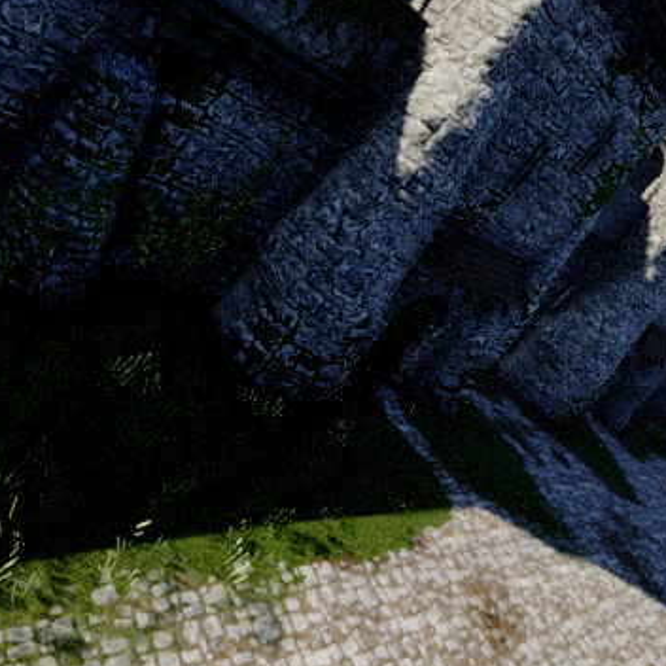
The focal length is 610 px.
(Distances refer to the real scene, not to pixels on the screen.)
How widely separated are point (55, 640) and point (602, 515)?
2260cm

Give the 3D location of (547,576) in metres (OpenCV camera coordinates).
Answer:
(6.11, 6.75, 18.77)

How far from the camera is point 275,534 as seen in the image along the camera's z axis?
12.9 metres

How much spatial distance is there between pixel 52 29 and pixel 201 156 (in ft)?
15.7

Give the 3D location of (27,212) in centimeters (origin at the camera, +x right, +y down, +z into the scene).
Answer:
(-659, -264, 1255)

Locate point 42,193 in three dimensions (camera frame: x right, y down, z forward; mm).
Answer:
(-6257, -3044, 12491)

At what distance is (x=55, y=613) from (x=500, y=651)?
993 cm

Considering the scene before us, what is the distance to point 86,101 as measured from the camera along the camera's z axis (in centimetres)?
1211

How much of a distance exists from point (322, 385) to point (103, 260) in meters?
7.11

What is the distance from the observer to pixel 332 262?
621 inches

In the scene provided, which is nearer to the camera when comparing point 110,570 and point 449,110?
point 110,570

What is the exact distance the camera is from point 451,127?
1433 centimetres

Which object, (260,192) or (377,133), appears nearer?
(377,133)

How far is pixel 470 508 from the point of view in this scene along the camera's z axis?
19240 mm

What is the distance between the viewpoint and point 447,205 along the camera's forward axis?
15829 millimetres

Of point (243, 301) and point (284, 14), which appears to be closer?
point (284, 14)

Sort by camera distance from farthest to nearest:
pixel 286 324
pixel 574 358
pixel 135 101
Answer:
1. pixel 574 358
2. pixel 286 324
3. pixel 135 101

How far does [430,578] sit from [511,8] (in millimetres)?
13596

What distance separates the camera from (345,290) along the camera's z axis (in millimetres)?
16009

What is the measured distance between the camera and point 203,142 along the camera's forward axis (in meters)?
15.1

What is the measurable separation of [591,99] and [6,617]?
17.8 m

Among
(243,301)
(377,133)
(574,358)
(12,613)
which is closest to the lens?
(12,613)

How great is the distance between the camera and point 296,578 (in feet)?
40.8
